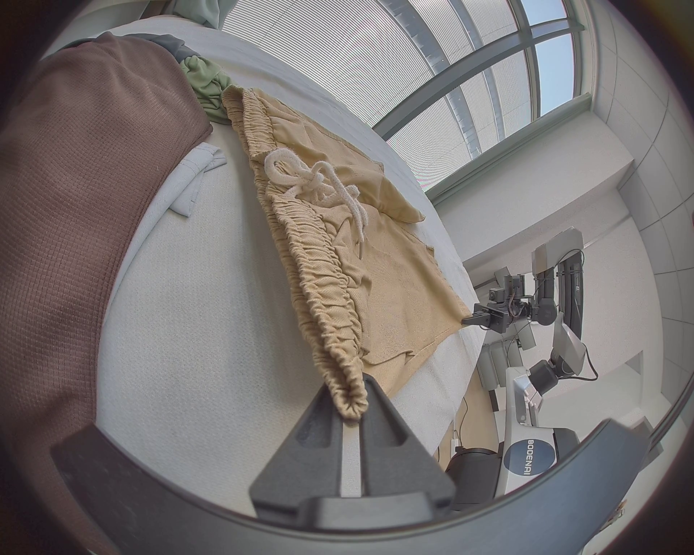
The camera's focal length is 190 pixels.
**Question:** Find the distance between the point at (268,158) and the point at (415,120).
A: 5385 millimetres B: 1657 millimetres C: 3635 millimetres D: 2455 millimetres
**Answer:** B

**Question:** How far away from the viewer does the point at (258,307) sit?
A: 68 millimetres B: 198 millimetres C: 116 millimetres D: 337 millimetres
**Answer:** C

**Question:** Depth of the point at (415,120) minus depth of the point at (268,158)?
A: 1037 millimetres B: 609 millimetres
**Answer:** A

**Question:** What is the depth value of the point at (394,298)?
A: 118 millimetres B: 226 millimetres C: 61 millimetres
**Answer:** B

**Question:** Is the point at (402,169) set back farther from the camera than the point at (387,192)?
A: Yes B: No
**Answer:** A

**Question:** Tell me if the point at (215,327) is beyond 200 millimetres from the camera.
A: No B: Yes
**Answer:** A

